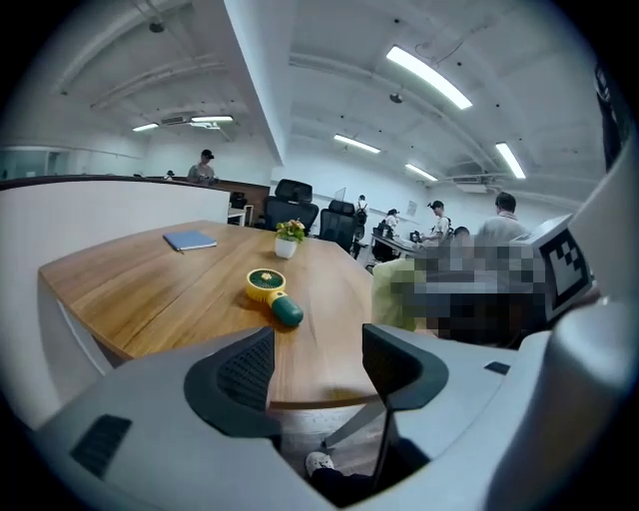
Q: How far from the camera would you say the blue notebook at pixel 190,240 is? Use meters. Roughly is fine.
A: Approximately 0.47 meters.
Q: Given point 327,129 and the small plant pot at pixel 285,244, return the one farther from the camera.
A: I think point 327,129.
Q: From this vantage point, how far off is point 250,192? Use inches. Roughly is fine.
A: 175 inches, roughly.
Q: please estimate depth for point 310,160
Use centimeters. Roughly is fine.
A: About 450 centimeters from the camera.
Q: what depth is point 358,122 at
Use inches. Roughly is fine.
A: It's roughly 125 inches from the lens.
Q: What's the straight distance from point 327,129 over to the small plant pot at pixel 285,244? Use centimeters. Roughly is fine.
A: Just about 489 centimeters.
